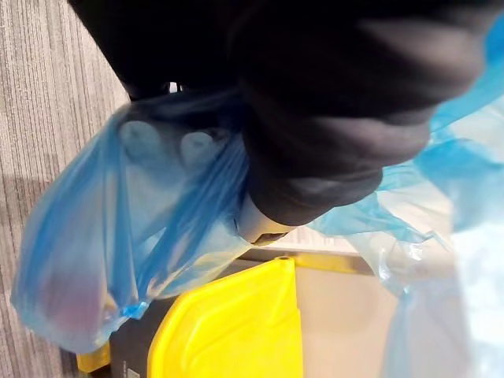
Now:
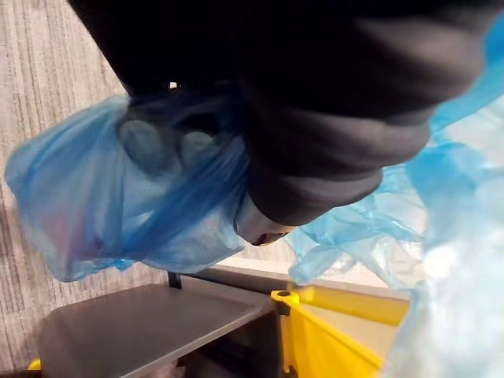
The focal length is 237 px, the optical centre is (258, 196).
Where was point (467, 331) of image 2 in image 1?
[384, 247]
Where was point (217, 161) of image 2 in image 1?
moved
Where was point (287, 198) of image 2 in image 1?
on the gripper
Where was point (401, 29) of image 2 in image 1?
on the gripper
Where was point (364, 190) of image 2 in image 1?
on the gripper
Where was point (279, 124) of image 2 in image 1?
on the gripper
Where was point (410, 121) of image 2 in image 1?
on the gripper
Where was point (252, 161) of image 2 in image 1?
on the gripper
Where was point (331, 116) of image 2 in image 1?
on the gripper
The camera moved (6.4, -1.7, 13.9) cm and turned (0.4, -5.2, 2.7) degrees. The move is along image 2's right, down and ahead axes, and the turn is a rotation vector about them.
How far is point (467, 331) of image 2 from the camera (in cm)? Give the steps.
In image 1: (384, 247)
Lens distortion: small
Corrected for the turn = (384, 247) rotated by (-0.4, 5.2, -2.7) degrees = (416, 245)
Disparity in y = 245 - 331 = -86 px
Pixels from centre = 245 - 196 = 49 px
Depth = (focal length × move down - pixels from centre × move ahead) / disparity = (237 × (-1.7) - 49 × 13.9) / (-86) = (-402.9 - 681.1) / (-86) = -1084 / (-86) = 12.6 cm
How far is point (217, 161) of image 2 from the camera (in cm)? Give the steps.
In image 1: it moved, so can't triangulate
Depth by eye ≈ 10.1 cm
